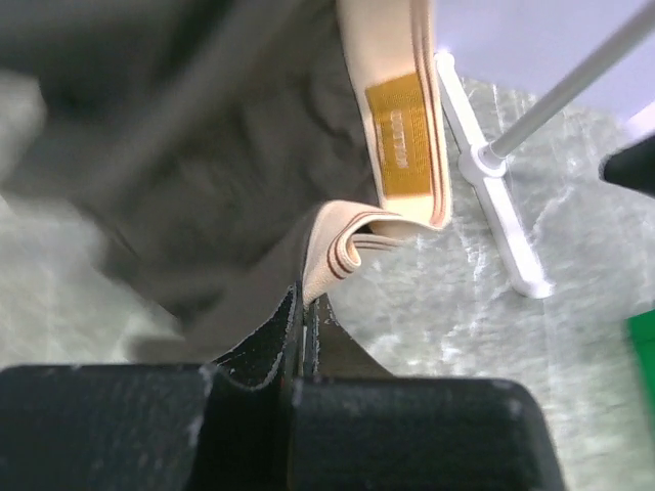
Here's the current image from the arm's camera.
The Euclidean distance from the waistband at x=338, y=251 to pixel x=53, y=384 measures 10.2 cm.
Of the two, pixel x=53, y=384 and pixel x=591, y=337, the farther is pixel x=591, y=337.
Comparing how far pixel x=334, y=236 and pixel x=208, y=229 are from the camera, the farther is pixel x=208, y=229.
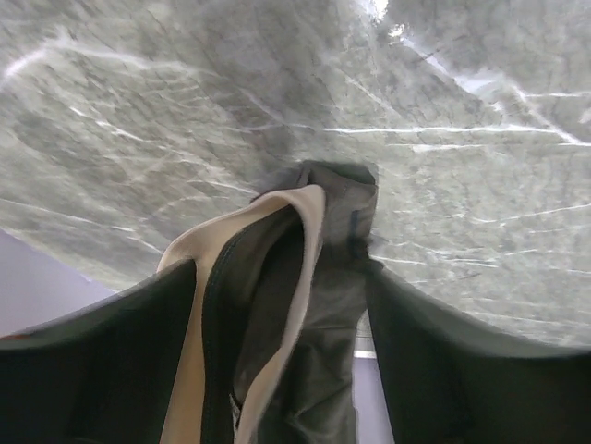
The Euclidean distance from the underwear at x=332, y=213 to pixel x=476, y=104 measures 9.9 cm.
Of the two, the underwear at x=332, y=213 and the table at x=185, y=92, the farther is the underwear.
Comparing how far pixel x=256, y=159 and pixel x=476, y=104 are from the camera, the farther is pixel x=256, y=159.
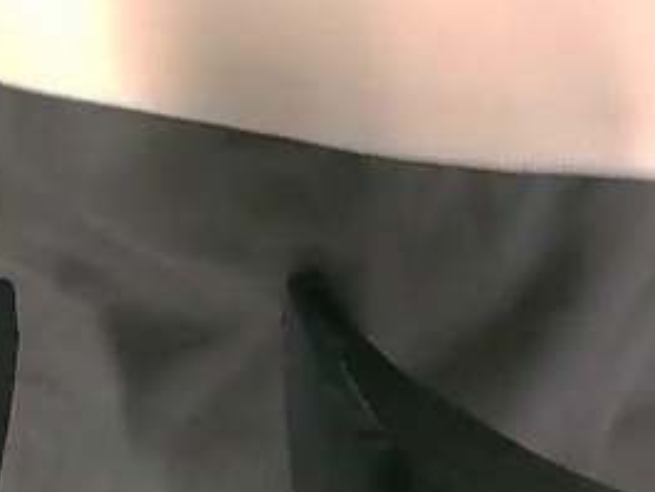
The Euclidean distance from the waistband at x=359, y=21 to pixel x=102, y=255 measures 5.9 cm.
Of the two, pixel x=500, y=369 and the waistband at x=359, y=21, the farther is pixel x=500, y=369.
